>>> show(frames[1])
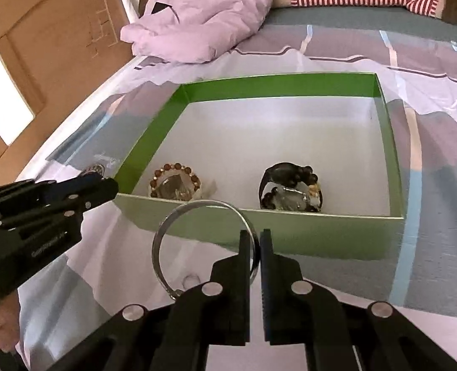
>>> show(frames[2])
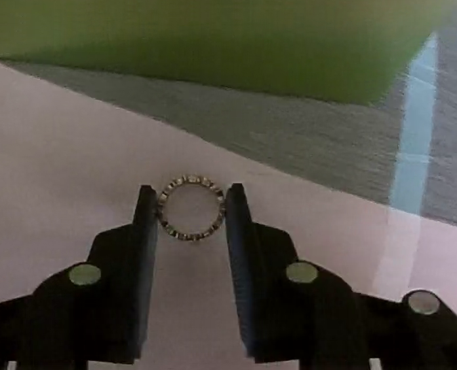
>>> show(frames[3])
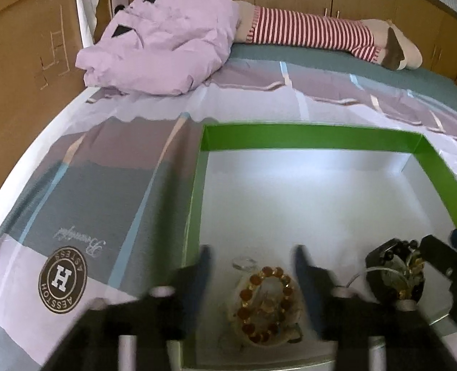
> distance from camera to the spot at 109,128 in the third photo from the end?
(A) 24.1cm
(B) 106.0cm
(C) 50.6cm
C
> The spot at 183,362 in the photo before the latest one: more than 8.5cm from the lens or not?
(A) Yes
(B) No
A
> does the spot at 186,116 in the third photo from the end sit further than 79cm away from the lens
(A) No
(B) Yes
A
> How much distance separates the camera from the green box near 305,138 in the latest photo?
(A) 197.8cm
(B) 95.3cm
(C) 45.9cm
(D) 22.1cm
D
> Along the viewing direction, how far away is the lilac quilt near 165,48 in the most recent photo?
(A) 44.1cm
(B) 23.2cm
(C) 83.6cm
A
